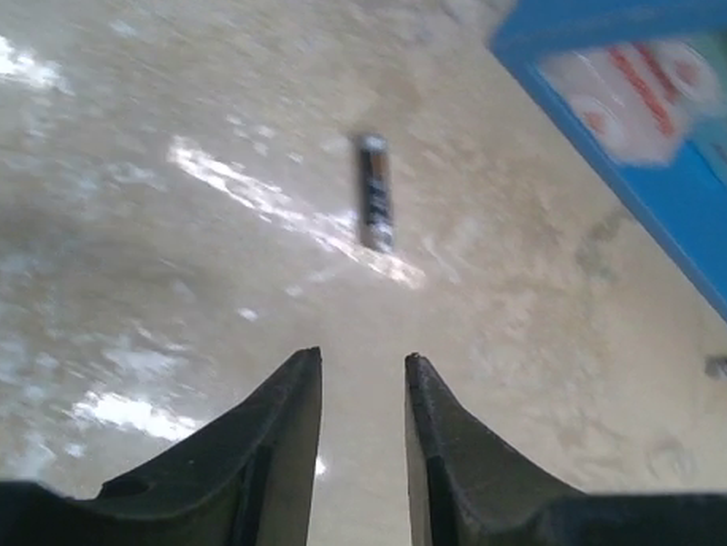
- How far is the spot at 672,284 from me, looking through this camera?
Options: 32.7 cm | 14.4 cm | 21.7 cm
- 32.7 cm
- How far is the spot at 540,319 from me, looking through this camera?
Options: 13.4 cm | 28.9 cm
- 28.9 cm
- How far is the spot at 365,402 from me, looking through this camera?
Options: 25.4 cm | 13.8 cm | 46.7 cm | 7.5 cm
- 25.4 cm
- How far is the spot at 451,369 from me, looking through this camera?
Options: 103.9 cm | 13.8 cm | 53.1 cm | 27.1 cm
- 27.1 cm
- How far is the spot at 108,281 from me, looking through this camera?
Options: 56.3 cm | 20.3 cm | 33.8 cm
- 20.3 cm
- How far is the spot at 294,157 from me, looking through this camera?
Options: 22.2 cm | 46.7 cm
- 22.2 cm
